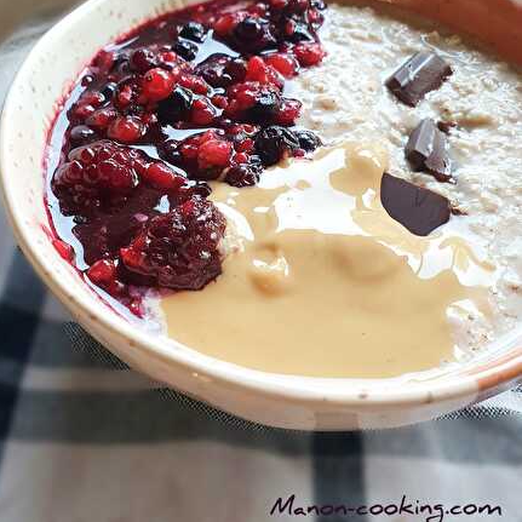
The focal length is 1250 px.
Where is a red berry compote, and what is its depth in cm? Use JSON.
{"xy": [176, 137], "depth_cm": 33.4}
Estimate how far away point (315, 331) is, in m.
0.292
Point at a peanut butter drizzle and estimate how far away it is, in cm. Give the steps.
Location: (328, 277)
Edges: (166, 297), (488, 280)
Apparent size = √((488 − 166)² + (297 − 280)²) = 322 px
Physical size ≈ 7.7 cm
Depth = focal length × physical size / apparent size = 1250 × 7.7 / 322 = 29.9 cm
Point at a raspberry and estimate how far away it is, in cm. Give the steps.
Location: (178, 246)
Edges: (132, 271), (224, 222)
Apparent size = √((224 − 132)² + (271 − 222)²) = 104 px
Physical size ≈ 2.5 cm
Depth = focal length × physical size / apparent size = 1250 × 2.5 / 104 = 30.0 cm
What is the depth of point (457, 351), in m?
0.292
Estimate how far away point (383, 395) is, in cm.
26.9
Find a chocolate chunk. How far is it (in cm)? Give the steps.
Location: (413, 205)
Edges: (382, 187), (446, 222)
Apparent size = √((446 − 382)² + (222 − 187)²) = 73 px
Physical size ≈ 1.9 cm
Depth = focal length × physical size / apparent size = 1250 × 1.9 / 73 = 32.5 cm
